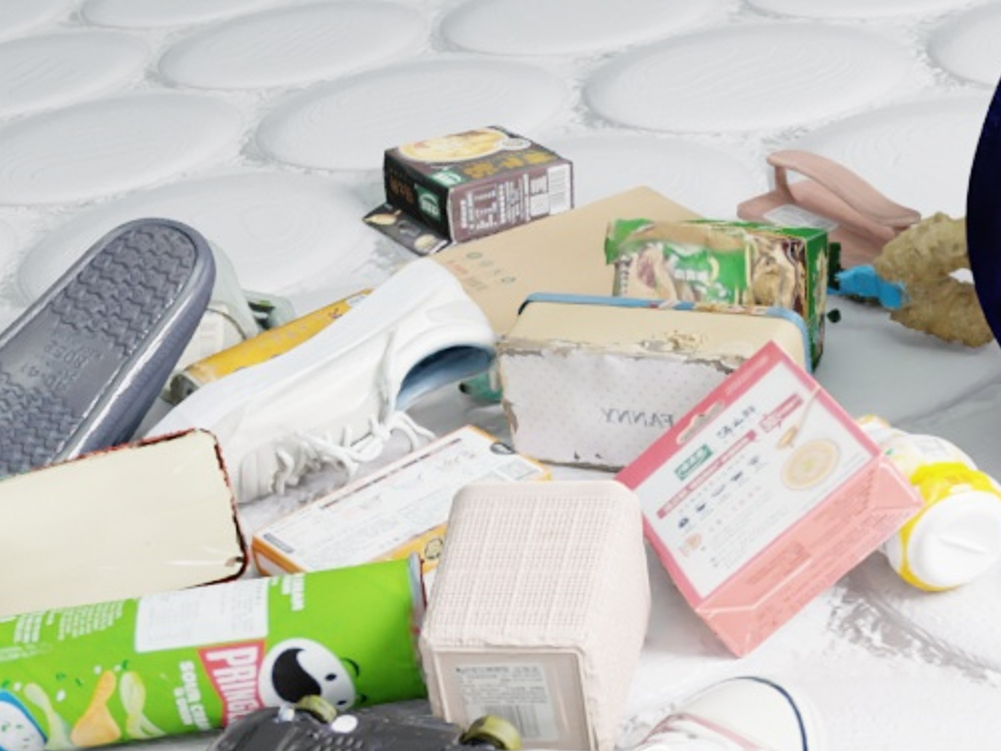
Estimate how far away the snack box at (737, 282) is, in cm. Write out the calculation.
Edge pixels: (605, 254), (831, 282)
True size ~ 13.4 cm
Size in pixels = sqrt((831 - 605)**2 + (282 - 254)**2) = 228 px
Focal length ~ 1840 px
Distance = focal length * true size / size in pixels = 1840 * 13.4 / 228 = 108.1 cm
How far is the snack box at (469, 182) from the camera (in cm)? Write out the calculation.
Edge pixels: (365, 217), (572, 168)
True size ~ 15.9 cm
Size in pixels = sqrt((572 - 365)**2 + (217 - 168)**2) = 213 px
Distance = focal length * true size / size in pixels = 1840 * 15.9 / 213 = 137.4 cm
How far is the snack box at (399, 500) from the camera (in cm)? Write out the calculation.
Edge pixels: (268, 574), (516, 453)
True size ~ 14.9 cm
Size in pixels = sqrt((516 - 268)**2 + (574 - 453)**2) = 276 px
Distance = focal length * true size / size in pixels = 1840 * 14.9 / 276 = 99.3 cm
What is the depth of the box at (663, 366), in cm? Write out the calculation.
Edge pixels: (502, 340), (808, 366)
True size ~ 17.0 cm
Size in pixels = sqrt((808 - 502)**2 + (366 - 340)**2) = 307 px
Distance = focal length * true size / size in pixels = 1840 * 17.0 / 307 = 101.9 cm
